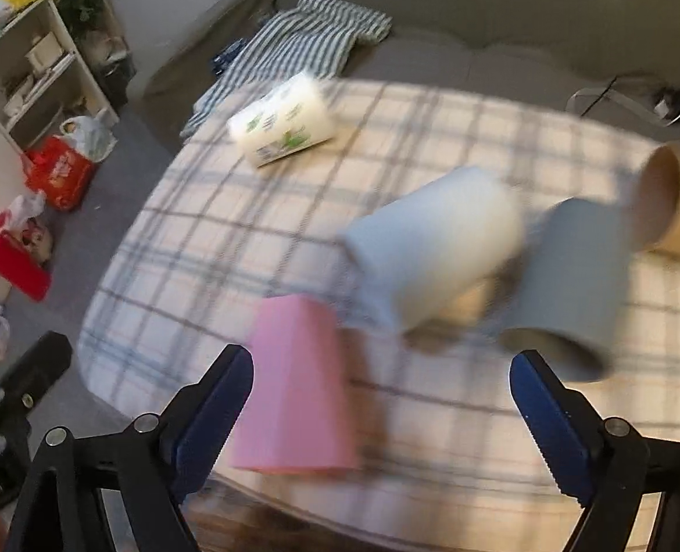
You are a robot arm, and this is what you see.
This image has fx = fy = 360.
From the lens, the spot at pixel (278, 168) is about 31.7 centimeters away.
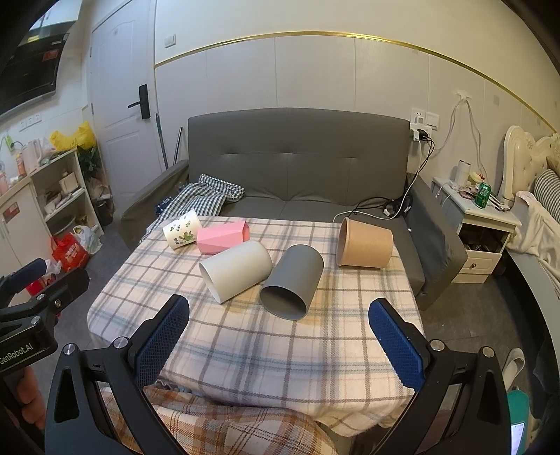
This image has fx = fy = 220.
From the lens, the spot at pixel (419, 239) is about 73.7 centimeters away.
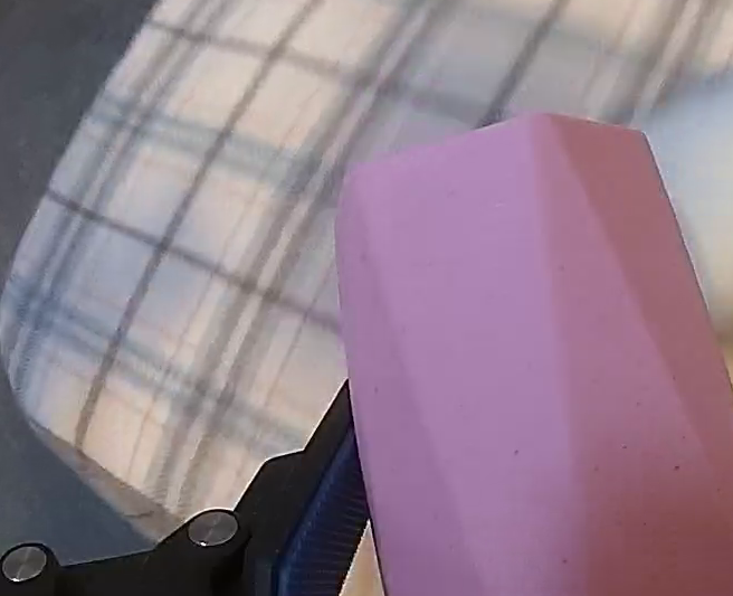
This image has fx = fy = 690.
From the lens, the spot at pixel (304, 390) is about 24.4 centimeters away.
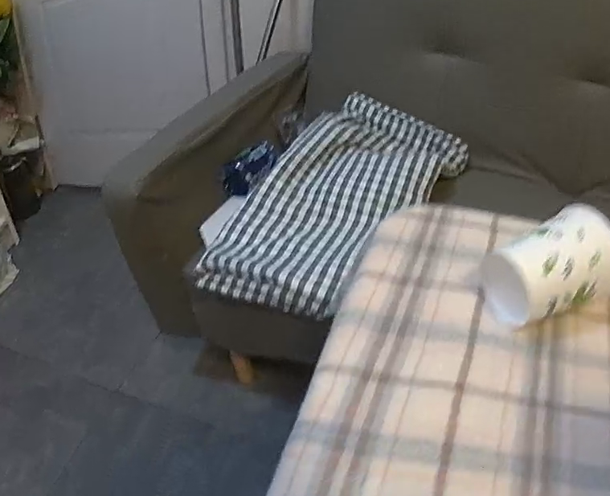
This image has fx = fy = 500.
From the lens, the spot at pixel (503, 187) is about 88.8 centimeters away.
